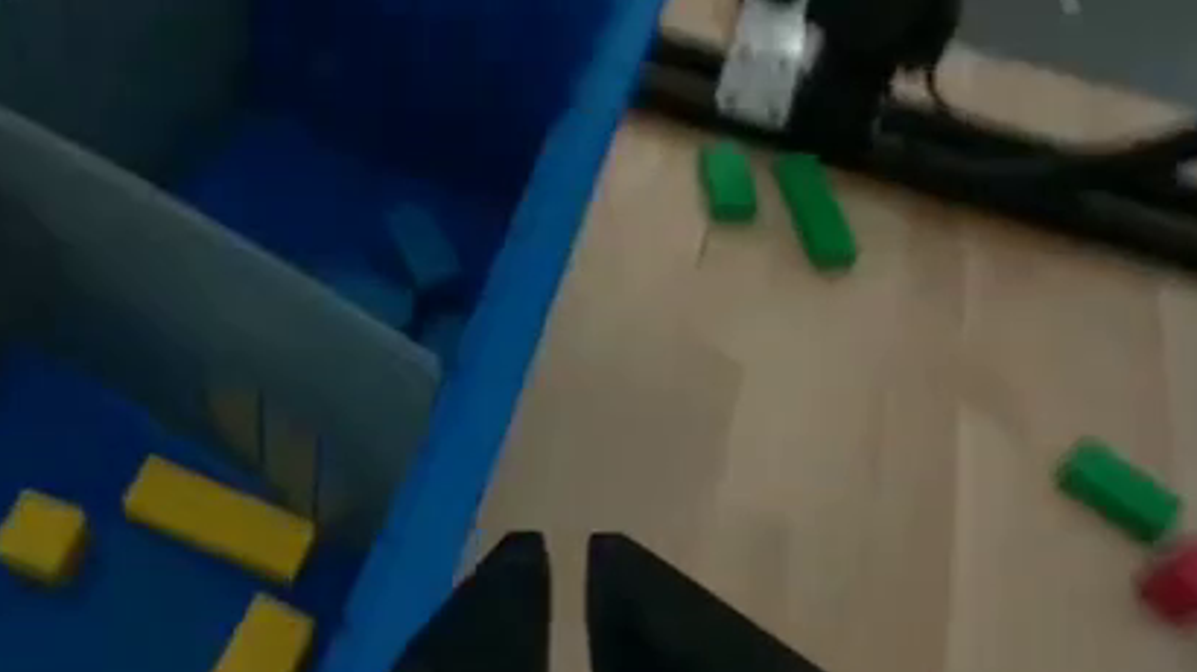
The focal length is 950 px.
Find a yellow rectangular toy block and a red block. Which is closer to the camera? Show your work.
Yellow rectangular toy block: at (39, 544), depth ≈ 41.9 cm
Red block: at (1186, 588), depth ≈ 48.4 cm
Depths: 41.9 < 48.4
Closer: yellow rectangular toy block
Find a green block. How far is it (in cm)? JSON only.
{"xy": [1102, 477], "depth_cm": 52.8}
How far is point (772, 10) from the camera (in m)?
0.731
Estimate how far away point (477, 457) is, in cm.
28.1
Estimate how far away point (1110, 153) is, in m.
0.604
